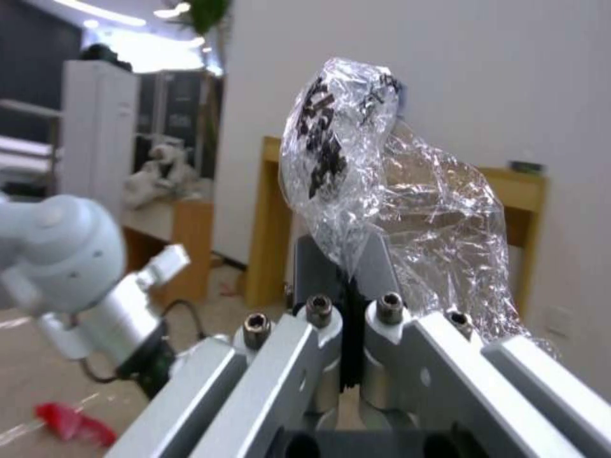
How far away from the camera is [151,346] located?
0.392 m

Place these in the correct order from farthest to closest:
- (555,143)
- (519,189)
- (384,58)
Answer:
(384,58) > (555,143) > (519,189)

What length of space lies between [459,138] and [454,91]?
0.198 metres

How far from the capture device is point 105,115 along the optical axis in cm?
240.8

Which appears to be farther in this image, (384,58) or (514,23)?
(384,58)

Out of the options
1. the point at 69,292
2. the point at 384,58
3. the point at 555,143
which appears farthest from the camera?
the point at 384,58

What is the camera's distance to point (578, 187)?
4.863 feet

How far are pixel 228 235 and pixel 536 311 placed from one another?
2.204 metres

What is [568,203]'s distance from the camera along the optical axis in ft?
4.945

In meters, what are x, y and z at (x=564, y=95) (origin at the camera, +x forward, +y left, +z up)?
(1.486, -1.243, 0.482)

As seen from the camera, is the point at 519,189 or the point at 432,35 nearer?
the point at 519,189

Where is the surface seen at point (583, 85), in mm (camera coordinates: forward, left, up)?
(1450, -1302, 505)

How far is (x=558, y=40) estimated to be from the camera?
1.486 meters

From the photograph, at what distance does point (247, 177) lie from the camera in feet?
8.586

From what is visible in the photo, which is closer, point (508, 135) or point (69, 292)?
point (69, 292)

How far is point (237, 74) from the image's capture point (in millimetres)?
2686

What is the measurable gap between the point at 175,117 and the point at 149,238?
2.150 m

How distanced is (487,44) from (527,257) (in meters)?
0.931

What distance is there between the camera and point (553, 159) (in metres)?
1.521

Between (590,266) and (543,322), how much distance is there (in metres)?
0.284

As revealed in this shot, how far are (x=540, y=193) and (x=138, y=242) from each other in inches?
80.21

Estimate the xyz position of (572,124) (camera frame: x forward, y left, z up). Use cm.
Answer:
(147.8, -127.6, 37.6)

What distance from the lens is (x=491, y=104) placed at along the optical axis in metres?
1.641
